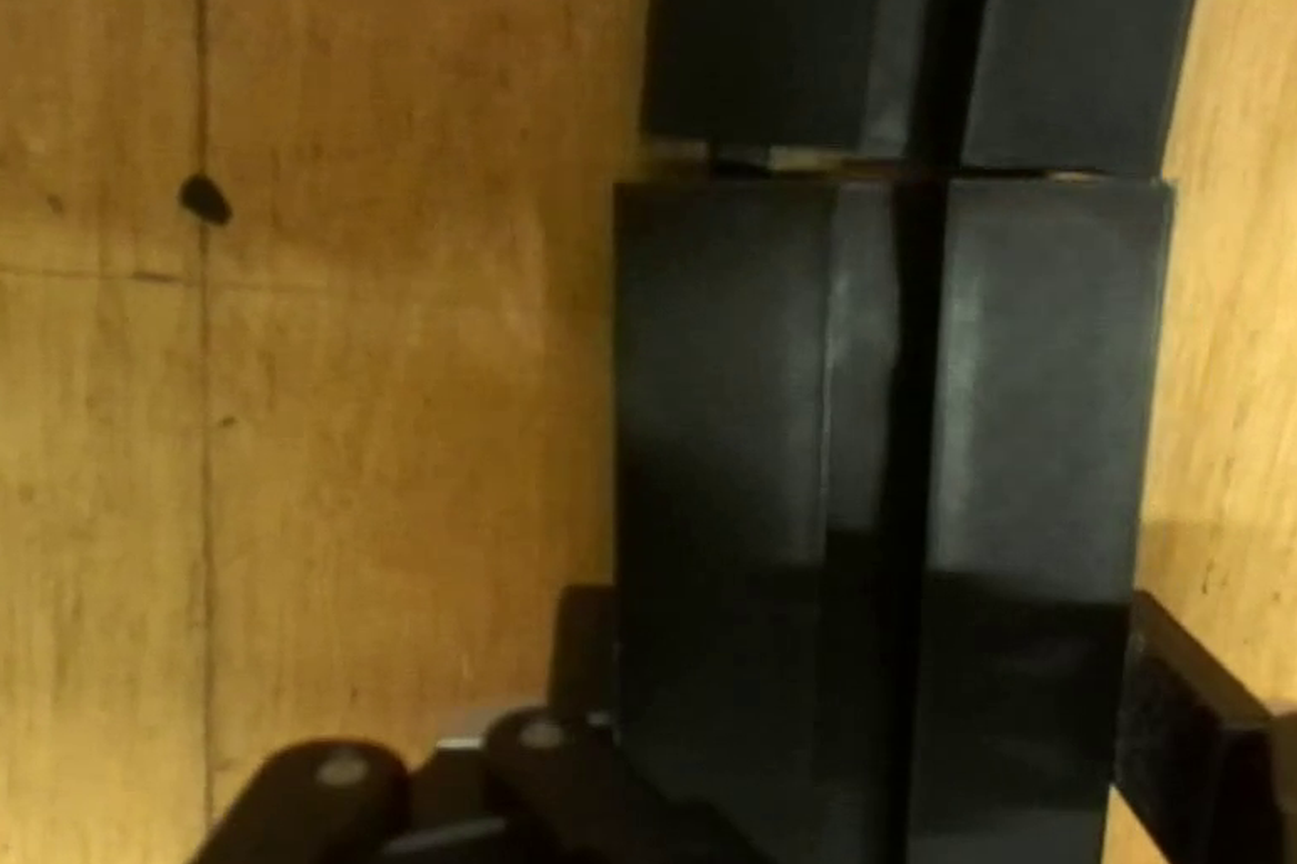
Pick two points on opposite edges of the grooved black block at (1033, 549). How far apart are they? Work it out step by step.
Actual span ≈ 2.5 cm
Edges: (926, 542), (1134, 556)
Apparent span = sqrt((1134 - 926)^2 + (556 - 542)^2) = 208 px
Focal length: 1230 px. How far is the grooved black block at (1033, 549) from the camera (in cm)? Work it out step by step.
Depth = focal length * actual span / apparent span = 1230 * 2.5 / 208 = 14.8 cm
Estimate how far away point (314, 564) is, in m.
0.170
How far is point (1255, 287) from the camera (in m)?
0.172
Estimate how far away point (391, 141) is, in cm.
15.5
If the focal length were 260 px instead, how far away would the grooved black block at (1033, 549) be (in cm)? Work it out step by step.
Depth = focal length * actual span / apparent span = 260 * 2.5 / 208 = 3.1 cm
